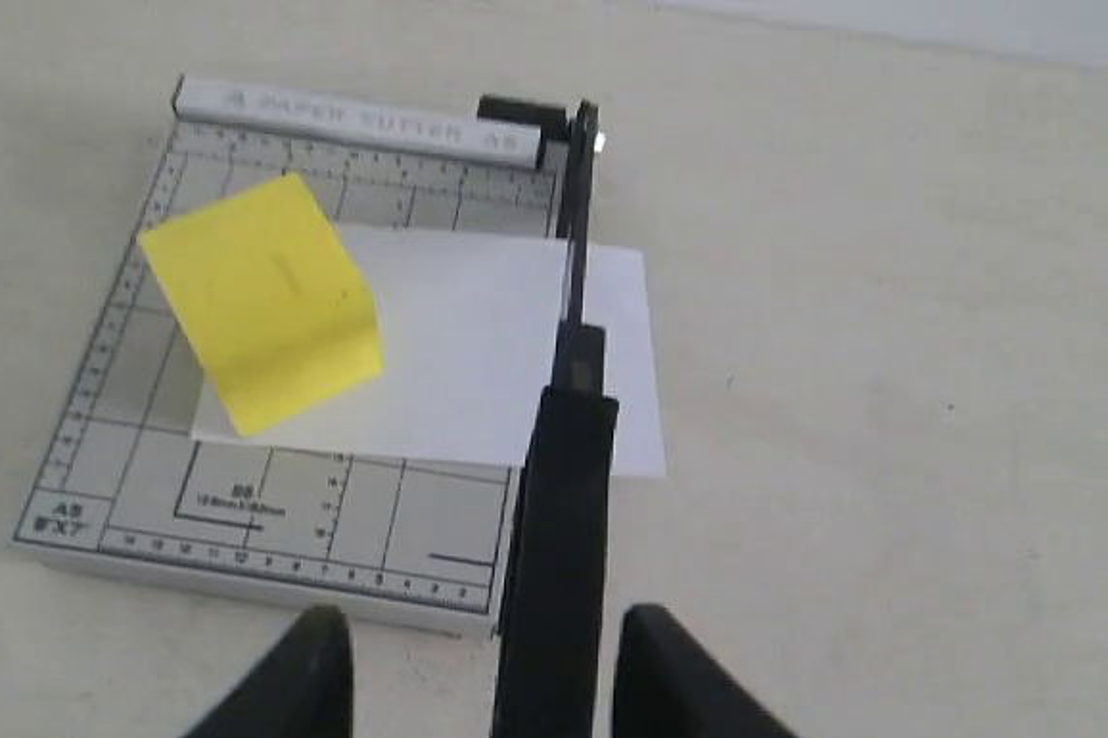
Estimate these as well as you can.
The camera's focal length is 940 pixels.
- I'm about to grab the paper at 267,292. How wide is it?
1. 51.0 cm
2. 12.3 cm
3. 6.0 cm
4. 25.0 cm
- 3. 6.0 cm
